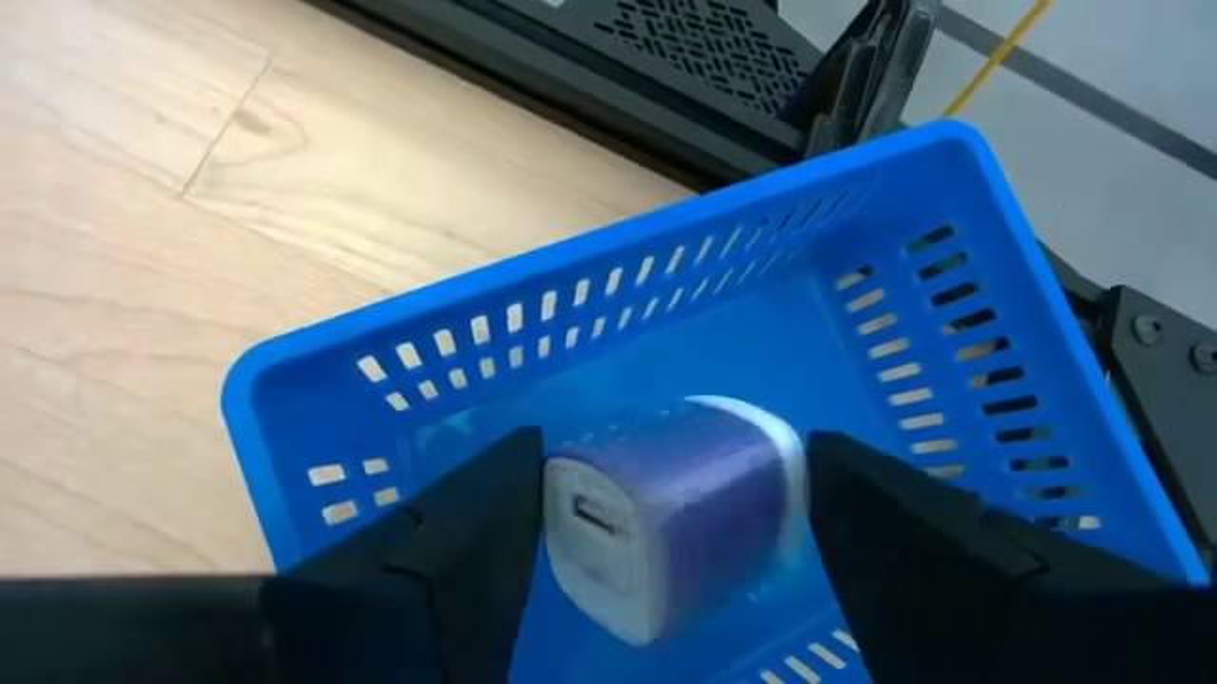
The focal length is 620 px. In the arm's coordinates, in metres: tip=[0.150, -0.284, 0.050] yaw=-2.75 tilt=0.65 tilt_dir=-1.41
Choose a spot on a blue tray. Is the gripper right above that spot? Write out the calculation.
Blue tray: pixel (833, 293)
Going straight down, the gripper lands at: (671, 450)
Error right in the picture ≈ 0.058 m
Error up in the picture ≈ 0.047 m
Picture right, in the arm's axes = (cos(yaw), sin(yaw)) = (cos(-2.75), sin(-2.75)) = (-0.924, -0.382)
Picture up, in the arm's axes = (-sin(yaw), cos(yaw)) = (0.382, -0.924)
Move = error right × picture right + error up × picture up = 0.058 × (-0.924, -0.382) + 0.047 × (0.382, -0.924) = (-0.036, -0.066) m
Goal = tip + move = (0.150, -0.284) + (-0.036, -0.066) = (0.114, -0.350) m
Distance to move = √((-0.036)² + (-0.066)²) = 0.075 m
Lined up (within 0.02 m)? 0.075 ≥ 0.02, so no
